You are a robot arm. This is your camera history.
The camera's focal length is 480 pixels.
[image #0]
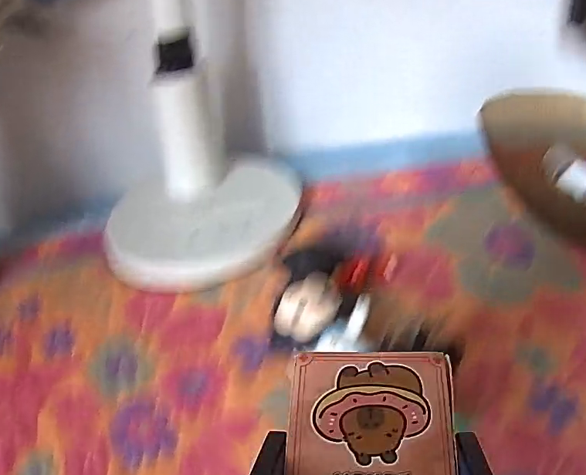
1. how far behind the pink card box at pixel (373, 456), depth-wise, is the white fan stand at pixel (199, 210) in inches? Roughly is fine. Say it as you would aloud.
ten inches
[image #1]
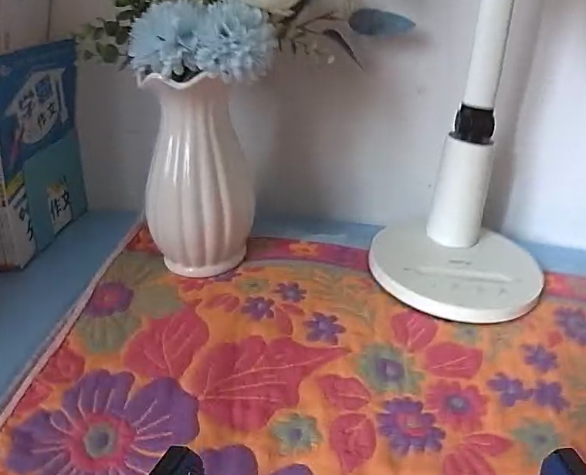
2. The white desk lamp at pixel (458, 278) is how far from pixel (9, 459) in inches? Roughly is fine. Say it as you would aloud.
fourteen inches
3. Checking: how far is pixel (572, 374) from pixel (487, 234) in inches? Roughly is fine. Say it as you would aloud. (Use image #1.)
seven inches
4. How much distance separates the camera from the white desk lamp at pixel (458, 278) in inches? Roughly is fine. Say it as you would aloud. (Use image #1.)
fourteen inches
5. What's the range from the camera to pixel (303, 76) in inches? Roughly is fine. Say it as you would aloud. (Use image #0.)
seventeen inches
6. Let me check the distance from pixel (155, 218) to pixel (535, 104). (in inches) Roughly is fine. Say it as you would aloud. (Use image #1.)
fifteen inches
